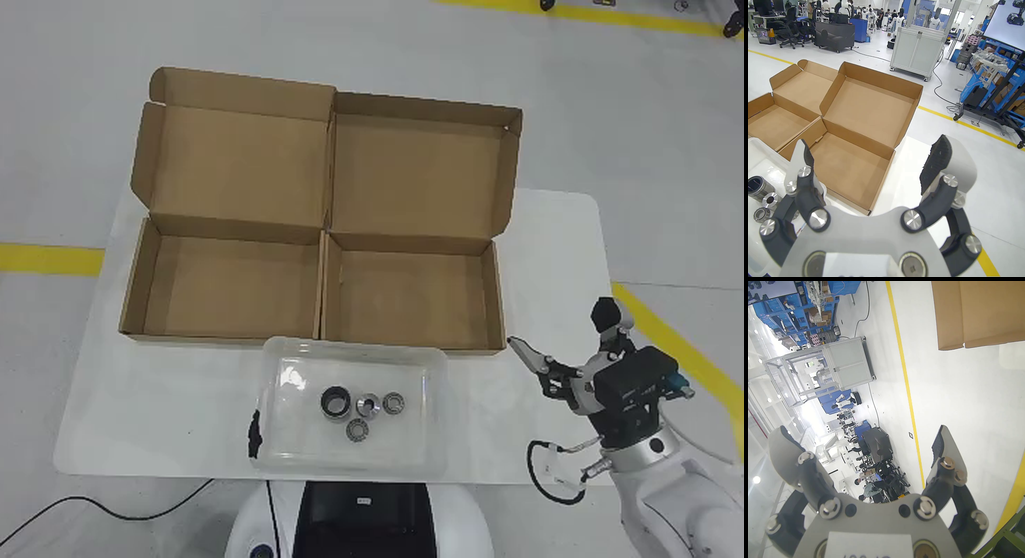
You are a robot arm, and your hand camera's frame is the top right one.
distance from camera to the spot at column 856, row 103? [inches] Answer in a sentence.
The depth of the spot at column 856, row 103 is 18.8 in.
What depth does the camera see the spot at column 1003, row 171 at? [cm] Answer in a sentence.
In camera coordinates, the spot at column 1003, row 171 has a depth of 139.8 cm.
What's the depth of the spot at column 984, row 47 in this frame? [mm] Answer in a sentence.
The range from the camera to the spot at column 984, row 47 is 3673 mm.
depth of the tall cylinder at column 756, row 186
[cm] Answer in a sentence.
The depth of the tall cylinder at column 756, row 186 is 29.1 cm.
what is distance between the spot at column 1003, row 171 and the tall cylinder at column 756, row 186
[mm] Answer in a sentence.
distance from the spot at column 1003, row 171 to the tall cylinder at column 756, row 186 is roughly 1951 mm
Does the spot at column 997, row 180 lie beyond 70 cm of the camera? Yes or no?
yes
